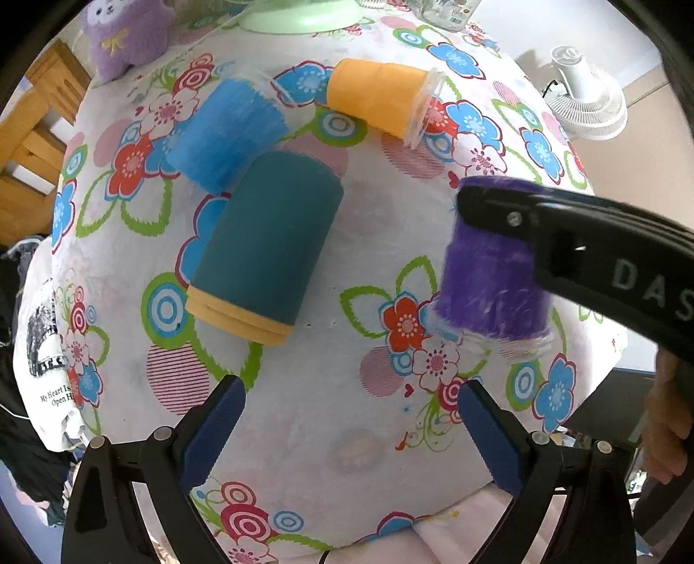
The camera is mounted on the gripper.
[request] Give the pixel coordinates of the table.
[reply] (347, 434)
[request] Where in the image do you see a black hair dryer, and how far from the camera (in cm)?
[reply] no black hair dryer in view
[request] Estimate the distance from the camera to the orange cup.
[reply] 15.4 cm
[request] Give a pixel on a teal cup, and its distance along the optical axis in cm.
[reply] (265, 247), 13.0 cm
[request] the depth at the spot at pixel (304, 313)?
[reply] 18.3 cm
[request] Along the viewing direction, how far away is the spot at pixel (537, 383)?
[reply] 21.3 cm
